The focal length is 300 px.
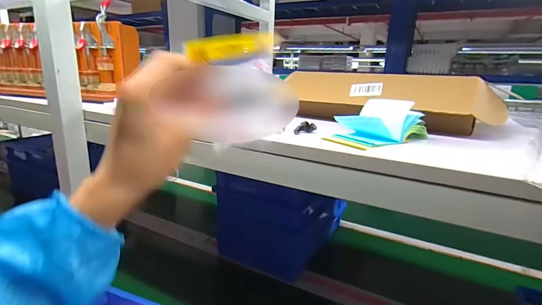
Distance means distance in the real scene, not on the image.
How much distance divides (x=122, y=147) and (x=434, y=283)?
123.2 cm

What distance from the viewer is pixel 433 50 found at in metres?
2.242

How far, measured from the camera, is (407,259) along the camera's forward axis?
3.862 ft

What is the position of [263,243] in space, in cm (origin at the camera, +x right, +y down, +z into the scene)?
(-2.3, 27.2, 91.0)

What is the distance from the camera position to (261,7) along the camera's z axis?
1.054 meters

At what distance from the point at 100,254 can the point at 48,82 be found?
0.420 metres

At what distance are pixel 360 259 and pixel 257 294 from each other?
518mm

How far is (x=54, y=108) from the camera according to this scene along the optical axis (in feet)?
1.752

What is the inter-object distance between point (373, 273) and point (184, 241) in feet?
2.576

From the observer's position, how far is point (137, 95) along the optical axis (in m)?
0.234

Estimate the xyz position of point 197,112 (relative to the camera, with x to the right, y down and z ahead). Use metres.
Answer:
(-0.066, -0.036, 0.274)

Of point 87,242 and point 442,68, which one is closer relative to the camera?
point 87,242

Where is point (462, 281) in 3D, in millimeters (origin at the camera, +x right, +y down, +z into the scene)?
(658, 444, 1044)

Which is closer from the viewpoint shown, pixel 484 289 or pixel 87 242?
pixel 87 242

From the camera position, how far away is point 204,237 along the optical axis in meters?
1.010

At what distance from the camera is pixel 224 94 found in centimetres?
28.8

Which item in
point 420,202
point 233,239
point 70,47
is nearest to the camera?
point 420,202

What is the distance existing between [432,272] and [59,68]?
4.177ft

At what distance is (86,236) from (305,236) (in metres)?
0.726

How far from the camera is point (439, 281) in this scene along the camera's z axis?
1101mm

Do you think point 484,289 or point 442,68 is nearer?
point 484,289

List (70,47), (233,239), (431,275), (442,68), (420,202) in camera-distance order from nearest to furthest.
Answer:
1. (420,202)
2. (70,47)
3. (233,239)
4. (431,275)
5. (442,68)

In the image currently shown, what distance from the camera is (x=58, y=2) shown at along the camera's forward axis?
1.653 ft
